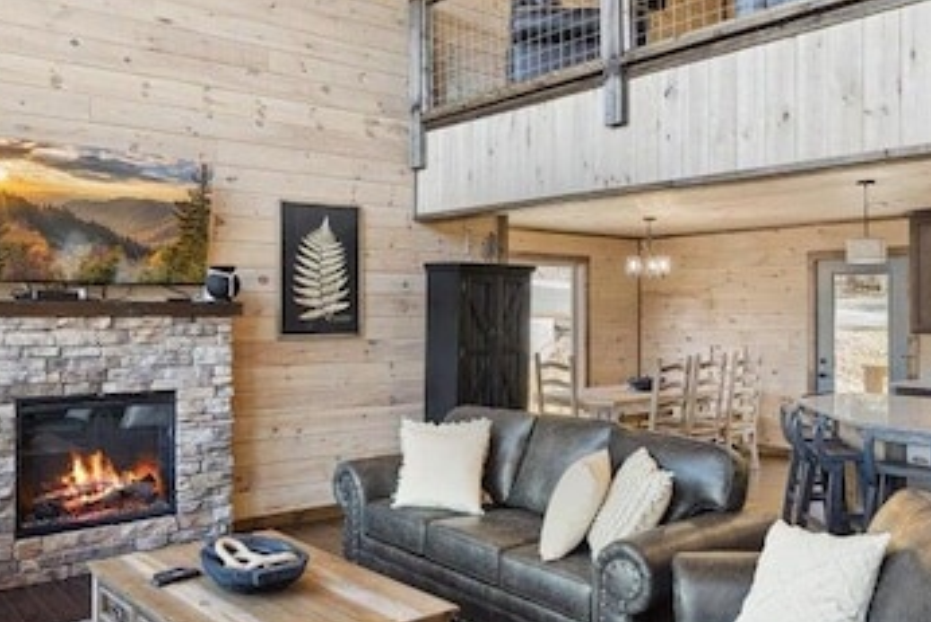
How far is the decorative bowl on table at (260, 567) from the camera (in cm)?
309.8
